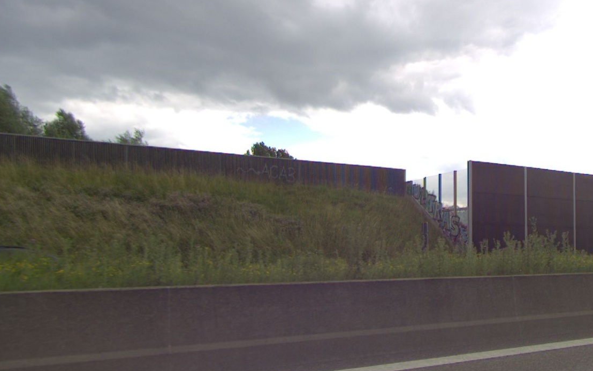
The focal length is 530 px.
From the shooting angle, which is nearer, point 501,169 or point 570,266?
point 570,266

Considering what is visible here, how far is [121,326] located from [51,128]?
1610 inches

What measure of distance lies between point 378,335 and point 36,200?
27.9m

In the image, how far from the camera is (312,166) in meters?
41.6

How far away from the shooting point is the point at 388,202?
4006 centimetres

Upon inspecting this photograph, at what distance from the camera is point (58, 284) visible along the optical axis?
5838 mm

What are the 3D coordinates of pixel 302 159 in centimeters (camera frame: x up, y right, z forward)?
(192, 60, 4127)

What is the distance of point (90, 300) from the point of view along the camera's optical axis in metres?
5.53

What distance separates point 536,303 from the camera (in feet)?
25.2

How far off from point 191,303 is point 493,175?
104 ft

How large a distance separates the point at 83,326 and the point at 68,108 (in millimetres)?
43972

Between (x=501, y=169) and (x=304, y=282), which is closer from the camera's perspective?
(x=304, y=282)

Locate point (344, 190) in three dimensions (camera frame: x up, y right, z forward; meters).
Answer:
(-0.37, 3.77, 40.36)

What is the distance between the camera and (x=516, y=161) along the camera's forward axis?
35.2 metres

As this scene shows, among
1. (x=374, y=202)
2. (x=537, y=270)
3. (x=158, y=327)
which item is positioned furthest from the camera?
(x=374, y=202)

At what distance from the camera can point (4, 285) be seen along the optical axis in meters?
5.55

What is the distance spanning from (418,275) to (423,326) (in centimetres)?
67

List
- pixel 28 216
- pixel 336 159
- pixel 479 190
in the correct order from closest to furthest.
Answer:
pixel 28 216 < pixel 479 190 < pixel 336 159

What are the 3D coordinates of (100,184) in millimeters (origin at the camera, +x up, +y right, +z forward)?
(-24, -11110, 32886)

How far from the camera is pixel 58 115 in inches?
1799

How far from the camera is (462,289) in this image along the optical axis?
23.6 ft

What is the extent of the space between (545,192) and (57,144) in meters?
32.4

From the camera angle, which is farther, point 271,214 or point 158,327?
point 271,214
